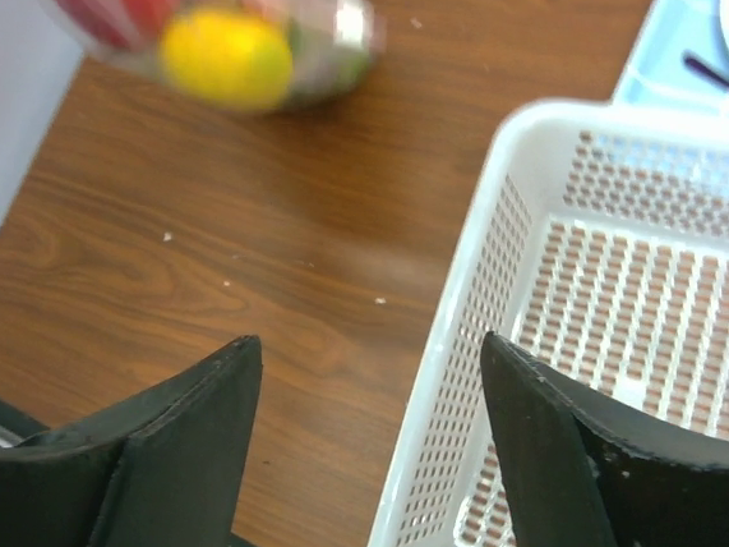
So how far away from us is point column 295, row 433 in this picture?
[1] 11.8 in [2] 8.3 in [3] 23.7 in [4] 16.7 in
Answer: [4]
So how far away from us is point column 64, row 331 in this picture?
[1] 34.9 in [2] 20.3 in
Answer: [2]
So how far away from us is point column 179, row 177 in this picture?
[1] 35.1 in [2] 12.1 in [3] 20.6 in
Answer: [3]
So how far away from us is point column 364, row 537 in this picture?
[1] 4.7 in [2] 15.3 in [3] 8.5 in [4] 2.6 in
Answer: [2]
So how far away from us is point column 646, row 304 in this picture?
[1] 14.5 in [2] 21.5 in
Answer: [1]
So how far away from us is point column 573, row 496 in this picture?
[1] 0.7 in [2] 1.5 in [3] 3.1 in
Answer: [3]
